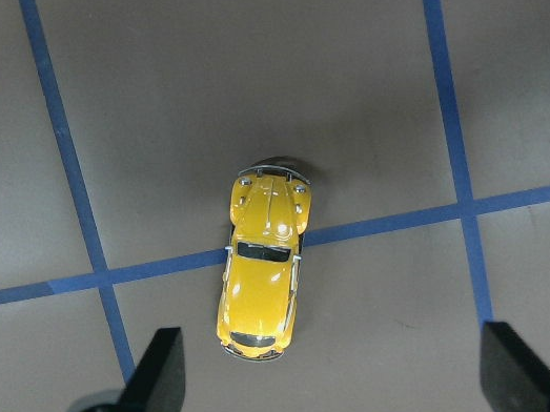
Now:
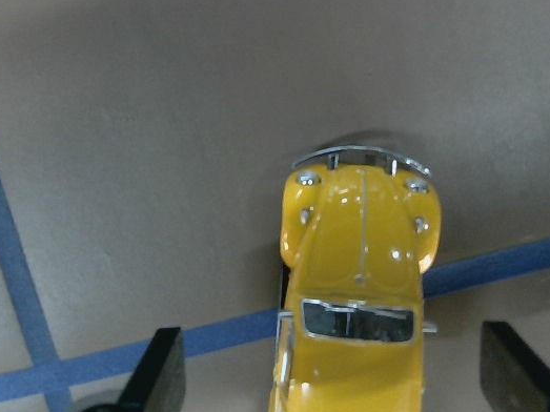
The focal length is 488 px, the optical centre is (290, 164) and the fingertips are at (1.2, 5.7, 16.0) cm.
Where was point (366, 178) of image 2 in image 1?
[274, 183]
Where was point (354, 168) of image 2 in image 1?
[270, 177]
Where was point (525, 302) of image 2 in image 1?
[358, 251]
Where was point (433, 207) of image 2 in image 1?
[307, 200]
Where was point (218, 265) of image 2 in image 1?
[197, 220]
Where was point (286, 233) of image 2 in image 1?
[232, 208]
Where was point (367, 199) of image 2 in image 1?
[273, 194]
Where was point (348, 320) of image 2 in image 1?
[259, 251]
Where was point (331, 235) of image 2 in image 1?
[254, 211]
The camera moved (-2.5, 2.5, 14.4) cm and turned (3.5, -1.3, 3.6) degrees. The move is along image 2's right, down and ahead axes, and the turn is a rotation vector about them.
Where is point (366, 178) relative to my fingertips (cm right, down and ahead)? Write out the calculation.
Match in image 1: (274, 183)
Lens distortion: small
Without the rotation = (274, 183) rotated by (-3.5, 1.3, -3.6) degrees = (287, 214)
Shift in x = 287 - 366 = -79 px
Pixels from centre = 287 - 290 = -3 px
Depth = (focal length * move right - pixels from centre * move ahead) / shift = (488 * (-2.5) - (-3) * 14.4) / (-79) = (-1220 - (-43.2)) / (-79) = -1176.8 / (-79) = 14.9 cm
Right of the camera = (x - centre x) * depth / focal length = (366 - 290) * 14.9 / 488 = 2.3 cm
Down from the camera = (y - centre y) * depth / focal length = (178 - 164) * 14.9 / 488 = 0.4 cm
Offset = (right, down, depth) - fingertips = (2.3, 0.4, 14.9) - (1.2, 5.7, 16.0) = (1.1, -5.3, -1.1) cm
Between the fingers? no
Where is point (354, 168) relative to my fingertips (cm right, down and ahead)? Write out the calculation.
Match in image 1: (270, 177)
Lens distortion: small
Without the rotation = (270, 177) rotated by (-3.5, 1.3, -3.6) degrees = (283, 208)
Shift in x = 283 - 354 = -71 px
Pixels from centre = 283 - 290 = -7 px
Depth = (focal length * move right - pixels from centre * move ahead) / shift = (488 * (-2.5) - (-7) * 14.4) / (-71) = (-1220 - (-100.8)) / (-71) = -1119.2 / (-71) = 15.8 cm
Right of the camera = (x - centre x) * depth / focal length = (354 - 290) * 15.8 / 488 = 2.1 cm
Down from the camera = (y - centre y) * depth / focal length = (168 - 164) * 15.8 / 488 = 0.1 cm
Offset = (right, down, depth) - fingertips = (2.1, 0.1, 15.8) - (1.2, 5.7, 16.0) = (0.9, -5.6, -0.2) cm
Between the fingers? no
